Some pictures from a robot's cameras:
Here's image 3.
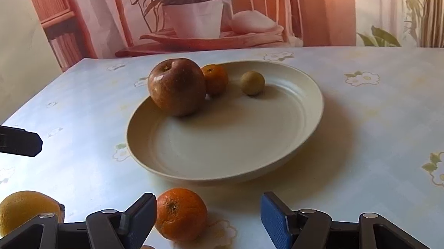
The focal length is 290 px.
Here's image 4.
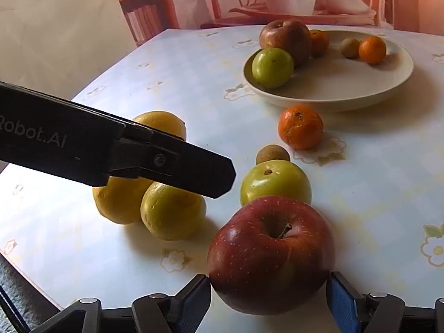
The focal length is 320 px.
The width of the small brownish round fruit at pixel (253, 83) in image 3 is 1 inch.
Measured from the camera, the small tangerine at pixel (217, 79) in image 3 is 13 inches away.
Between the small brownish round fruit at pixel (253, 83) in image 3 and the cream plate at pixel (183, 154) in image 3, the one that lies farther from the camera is the small brownish round fruit.
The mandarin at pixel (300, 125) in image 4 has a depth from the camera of 10 inches.
